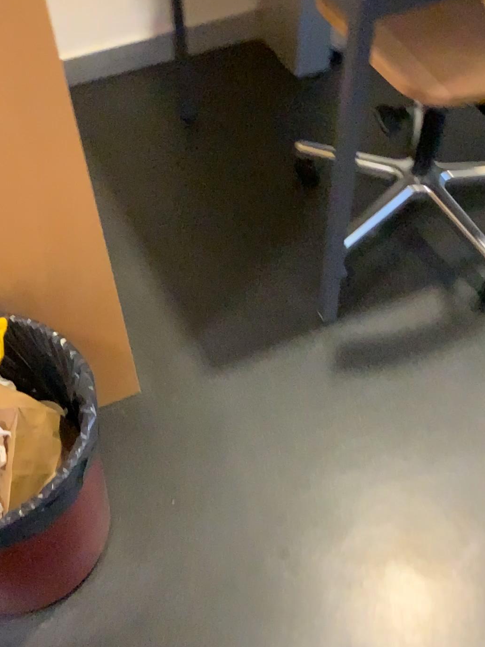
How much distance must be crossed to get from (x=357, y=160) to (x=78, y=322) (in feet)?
2.66

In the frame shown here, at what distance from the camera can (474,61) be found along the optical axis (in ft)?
4.39

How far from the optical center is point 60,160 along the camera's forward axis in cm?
100

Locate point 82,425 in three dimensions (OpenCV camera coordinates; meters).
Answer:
(-0.23, 0.14, 1.05)

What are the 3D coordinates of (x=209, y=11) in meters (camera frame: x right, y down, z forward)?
(-0.09, -0.88, 2.12)

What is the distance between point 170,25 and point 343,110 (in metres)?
1.04

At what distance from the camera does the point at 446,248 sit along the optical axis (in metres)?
1.70

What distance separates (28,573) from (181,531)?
0.28 m

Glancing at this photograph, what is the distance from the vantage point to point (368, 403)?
144 centimetres

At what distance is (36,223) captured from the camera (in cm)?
106

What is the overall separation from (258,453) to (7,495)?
1.66ft

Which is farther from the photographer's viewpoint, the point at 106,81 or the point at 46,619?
the point at 106,81

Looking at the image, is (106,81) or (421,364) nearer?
(421,364)

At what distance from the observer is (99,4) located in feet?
6.37

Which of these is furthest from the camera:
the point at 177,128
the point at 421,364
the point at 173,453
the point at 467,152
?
the point at 177,128

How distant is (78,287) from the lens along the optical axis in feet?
3.93

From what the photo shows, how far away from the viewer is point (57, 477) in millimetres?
1020

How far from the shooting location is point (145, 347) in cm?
154

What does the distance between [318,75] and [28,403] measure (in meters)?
1.41

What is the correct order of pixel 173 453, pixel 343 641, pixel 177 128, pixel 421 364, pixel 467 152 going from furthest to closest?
pixel 177 128, pixel 467 152, pixel 421 364, pixel 173 453, pixel 343 641

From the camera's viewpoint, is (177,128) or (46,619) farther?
(177,128)

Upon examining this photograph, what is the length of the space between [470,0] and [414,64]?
22cm

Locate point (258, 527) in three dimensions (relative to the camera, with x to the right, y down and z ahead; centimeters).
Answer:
(3, 35, 129)
